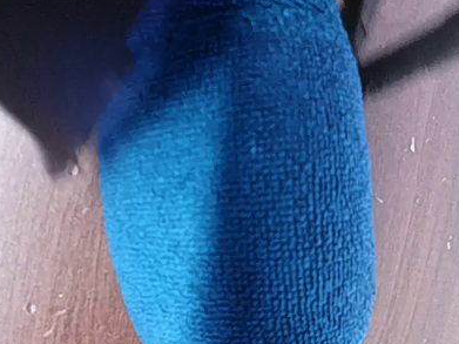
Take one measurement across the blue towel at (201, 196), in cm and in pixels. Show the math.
Actual span ≈ 5.3 cm
Edges: (103, 201), (371, 190)
Span in pixels = √((371 - 103)² + (201 - 190)²) = 268 px
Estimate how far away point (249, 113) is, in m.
0.065
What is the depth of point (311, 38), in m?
0.071
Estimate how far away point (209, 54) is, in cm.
6.7
